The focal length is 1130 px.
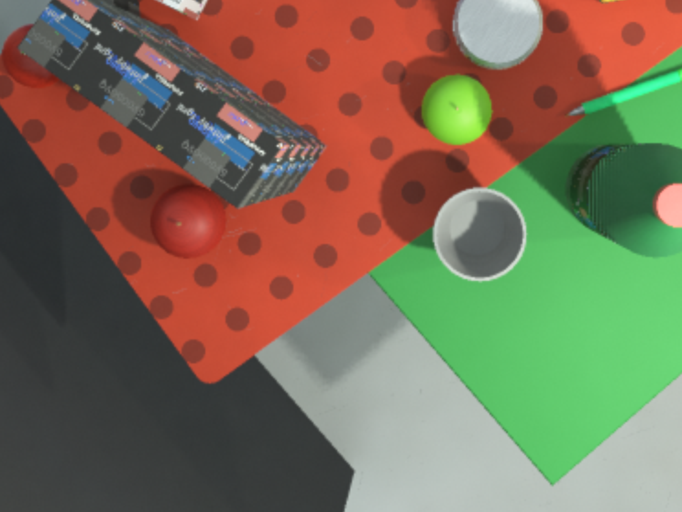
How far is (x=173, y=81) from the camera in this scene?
31.15 inches

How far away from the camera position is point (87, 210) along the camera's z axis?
112.2 centimetres

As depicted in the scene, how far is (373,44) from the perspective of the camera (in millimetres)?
1083

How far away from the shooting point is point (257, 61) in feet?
3.589

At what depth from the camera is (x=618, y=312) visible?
1087 millimetres
